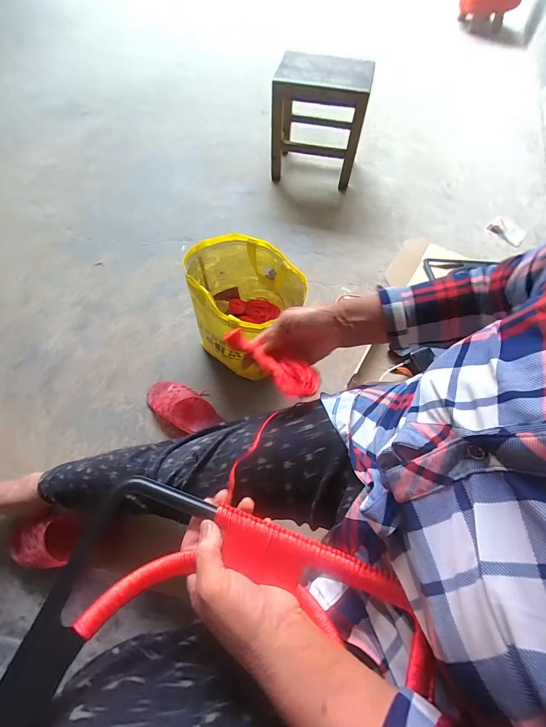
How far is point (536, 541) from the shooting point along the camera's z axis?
0.608ft

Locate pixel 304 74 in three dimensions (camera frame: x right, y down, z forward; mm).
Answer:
(86, -789, 873)

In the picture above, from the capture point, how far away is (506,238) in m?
1.004

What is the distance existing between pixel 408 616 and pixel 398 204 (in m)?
1.075

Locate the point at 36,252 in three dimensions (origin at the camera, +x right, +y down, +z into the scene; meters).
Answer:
(-0.777, -0.364, 1.050)

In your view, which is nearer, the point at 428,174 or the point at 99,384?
the point at 99,384

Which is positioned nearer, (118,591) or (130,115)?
(118,591)

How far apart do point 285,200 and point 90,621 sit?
1.136 meters

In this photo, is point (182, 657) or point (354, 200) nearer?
point (182, 657)

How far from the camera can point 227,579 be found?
10.32 inches

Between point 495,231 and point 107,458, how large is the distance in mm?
1247

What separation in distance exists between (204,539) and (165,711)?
0.132 metres

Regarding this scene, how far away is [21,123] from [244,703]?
1.916 meters

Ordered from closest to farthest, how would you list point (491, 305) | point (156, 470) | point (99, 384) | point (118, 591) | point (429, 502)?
1. point (429, 502)
2. point (118, 591)
3. point (491, 305)
4. point (156, 470)
5. point (99, 384)

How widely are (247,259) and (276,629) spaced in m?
0.692

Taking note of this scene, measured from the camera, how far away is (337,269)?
96.8cm

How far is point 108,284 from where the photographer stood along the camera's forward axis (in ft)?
3.189

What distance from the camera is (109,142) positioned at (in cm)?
123.5

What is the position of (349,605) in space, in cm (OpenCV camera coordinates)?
(8.0, 25.4, 33.7)

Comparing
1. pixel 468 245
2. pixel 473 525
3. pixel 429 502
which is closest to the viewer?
pixel 473 525

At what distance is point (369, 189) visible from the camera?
1062 millimetres

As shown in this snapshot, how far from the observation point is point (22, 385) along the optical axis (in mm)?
819

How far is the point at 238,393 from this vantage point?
0.837 meters
